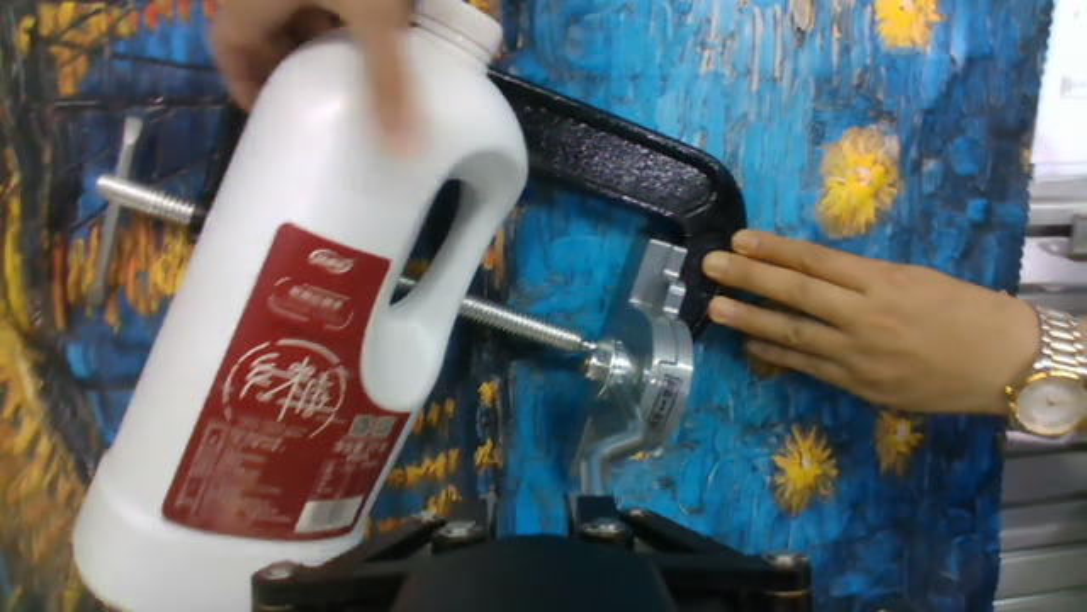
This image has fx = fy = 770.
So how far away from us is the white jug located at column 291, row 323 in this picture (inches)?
12

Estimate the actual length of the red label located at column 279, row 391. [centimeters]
13

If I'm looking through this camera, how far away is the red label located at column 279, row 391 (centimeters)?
31

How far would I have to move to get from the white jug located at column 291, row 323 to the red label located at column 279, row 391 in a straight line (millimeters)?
30

